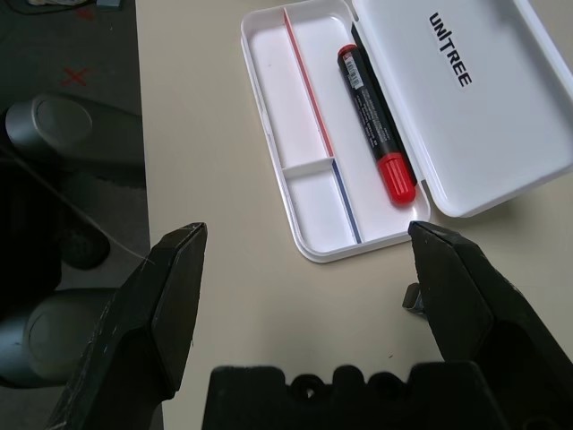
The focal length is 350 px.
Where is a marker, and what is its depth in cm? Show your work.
Position in the image: (390, 163)
Edges: (364, 129), (388, 120)
Size in pixels = √((388 - 364)² + (129 - 120)²) = 26 px
Physical size ≈ 1.7 cm
Distance = focal length × physical size / size in pixels = 350 × 1.7 / 26 = 22.9 cm
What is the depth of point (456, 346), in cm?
9.0
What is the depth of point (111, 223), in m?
1.068
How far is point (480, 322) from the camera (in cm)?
8.0
